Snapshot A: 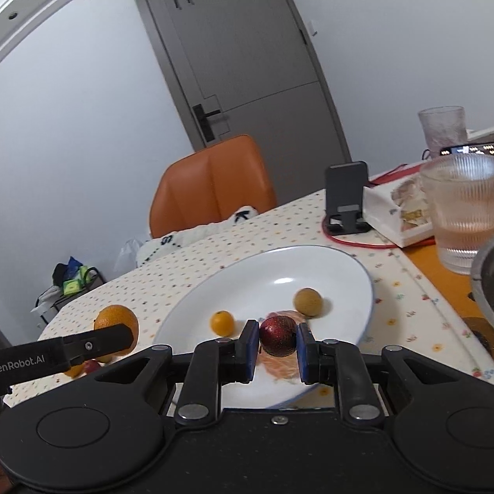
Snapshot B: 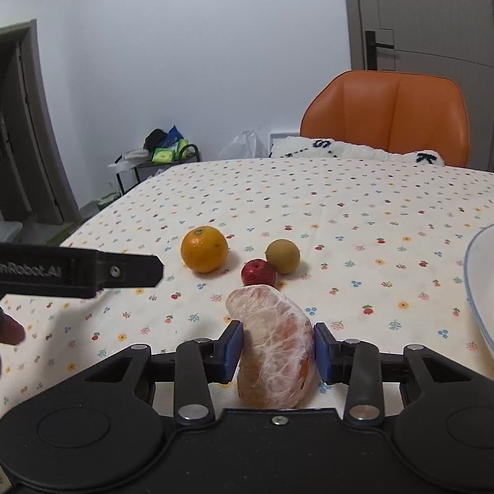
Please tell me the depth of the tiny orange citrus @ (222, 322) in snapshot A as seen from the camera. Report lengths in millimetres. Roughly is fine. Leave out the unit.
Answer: 270
